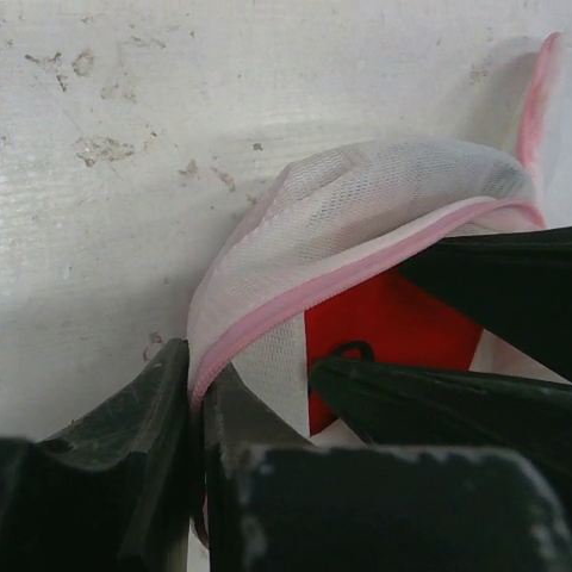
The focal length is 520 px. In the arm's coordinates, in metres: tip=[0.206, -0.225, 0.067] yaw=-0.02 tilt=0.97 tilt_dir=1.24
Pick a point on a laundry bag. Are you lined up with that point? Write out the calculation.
Laundry bag: at (379, 197)
Spot straight below the gripper: (142, 337)
Offset right in the picture ≈ 0.044 m
Offset up in the picture ≈ 0.044 m
Picture right, in the arm's axes = (cos(yaw), sin(yaw)) = (cos(-0.02), sin(-0.02)) = (1.000, -0.020)
Picture up, in the arm's axes = (-sin(yaw), cos(yaw)) = (0.020, 1.000)
Move = offset right × picture right + offset up × picture up = 0.044 × (1.000, -0.020) + 0.044 × (0.020, 1.000) = (0.045, 0.043) m
New position = tip + move = (0.206, -0.225) + (0.045, 0.043) = (0.251, -0.182) m
Length of the move = √(0.045² + 0.043²) = 0.062 m
Lined up (within 0.02 m)? 0.062 ≥ 0.02, so no
